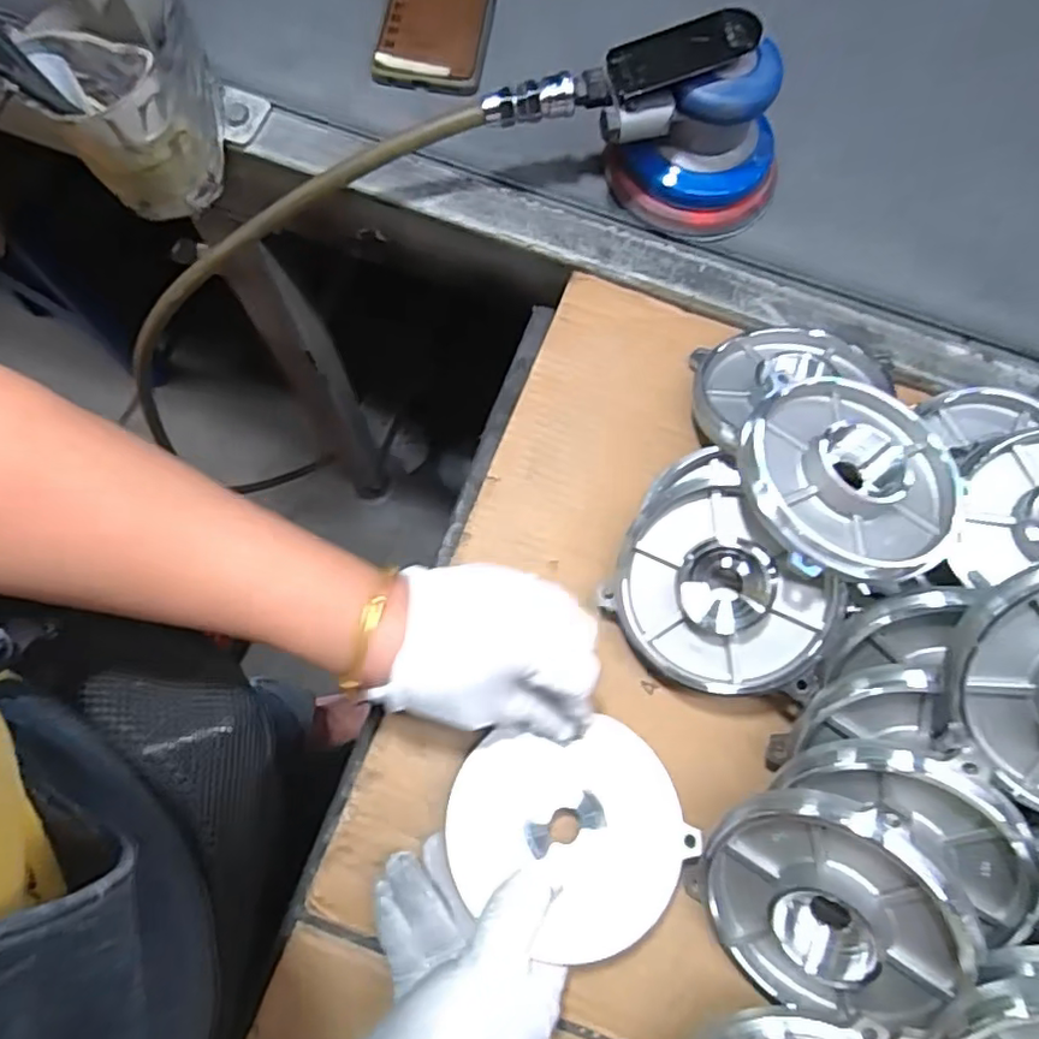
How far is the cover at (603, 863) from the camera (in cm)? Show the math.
Edge pixels: (443, 839), (702, 840)
Real span ≈ 12.6 cm
Span in pixels = √((702 − 443)² + (840 − 839)²) = 259 px
Focal length ≈ 690 px
Distance = focal length × real span / span in pixels = 690 × 12.6 / 259 = 33.6 cm
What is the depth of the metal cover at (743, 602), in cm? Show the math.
Edge pixels: (634, 523), (803, 676)
Real span ≈ 11.9 cm
Span in pixels = √((803 − 634)² + (676 − 523)²) = 228 px
Distance = focal length × real span / span in pixels = 690 × 11.9 / 228 = 36.0 cm
